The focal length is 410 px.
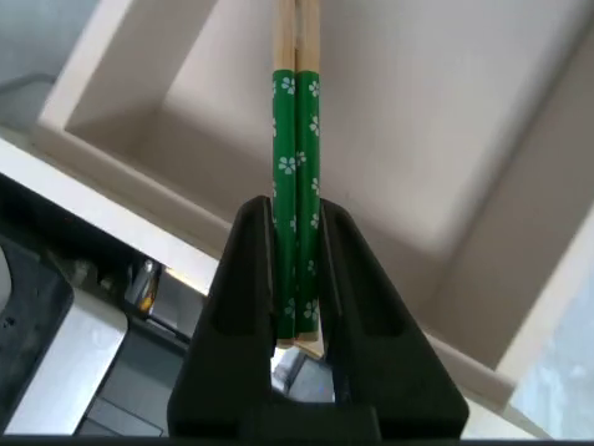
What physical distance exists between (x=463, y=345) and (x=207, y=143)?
0.283 metres

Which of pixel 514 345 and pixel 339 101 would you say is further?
pixel 339 101

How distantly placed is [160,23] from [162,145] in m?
0.123

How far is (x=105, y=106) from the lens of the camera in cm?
28.6

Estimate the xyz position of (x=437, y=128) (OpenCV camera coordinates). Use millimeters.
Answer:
(138, -93, 414)

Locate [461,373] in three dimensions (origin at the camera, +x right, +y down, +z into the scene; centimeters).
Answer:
(10.6, 9.8, 27.4)

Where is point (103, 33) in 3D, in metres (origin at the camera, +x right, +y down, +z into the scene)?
(-0.118, -0.116, 0.239)

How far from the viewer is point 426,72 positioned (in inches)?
16.13

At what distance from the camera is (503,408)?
0.270 meters

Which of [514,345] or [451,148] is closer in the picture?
[514,345]

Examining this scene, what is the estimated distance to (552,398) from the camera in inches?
33.19

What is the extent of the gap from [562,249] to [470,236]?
118 millimetres

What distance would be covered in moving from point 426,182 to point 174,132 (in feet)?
0.828

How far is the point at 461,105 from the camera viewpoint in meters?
0.415

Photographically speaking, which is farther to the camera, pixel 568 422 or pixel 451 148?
pixel 568 422

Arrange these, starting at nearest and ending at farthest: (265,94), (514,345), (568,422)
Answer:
(514,345) → (265,94) → (568,422)

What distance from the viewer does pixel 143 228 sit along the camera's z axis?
8.84 inches

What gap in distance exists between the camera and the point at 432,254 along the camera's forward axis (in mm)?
416

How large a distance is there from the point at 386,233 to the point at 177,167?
0.216 m

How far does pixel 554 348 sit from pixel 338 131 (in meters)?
0.713

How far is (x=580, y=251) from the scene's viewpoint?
27.9 centimetres

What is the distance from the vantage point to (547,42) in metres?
0.420

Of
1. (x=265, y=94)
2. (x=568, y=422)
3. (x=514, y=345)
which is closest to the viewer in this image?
(x=514, y=345)
